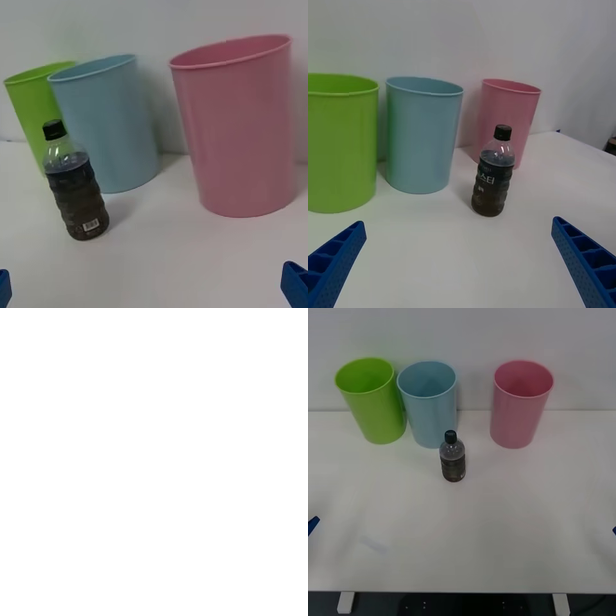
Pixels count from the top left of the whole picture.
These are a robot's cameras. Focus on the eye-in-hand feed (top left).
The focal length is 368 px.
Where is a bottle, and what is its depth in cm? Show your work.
Location: (75, 188)
Opposite edges: (51, 122), (93, 238)
Span in the image = sqrt((93 - 51)^2 + (238 - 122)^2) = 123 px
Actual span ≈ 18.4 cm
Depth = focal length * actual span / span in the image = 368 * 18.4 / 123 = 55.1 cm
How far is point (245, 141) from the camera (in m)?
0.460
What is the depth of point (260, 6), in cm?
53.5
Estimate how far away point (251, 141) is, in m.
0.459
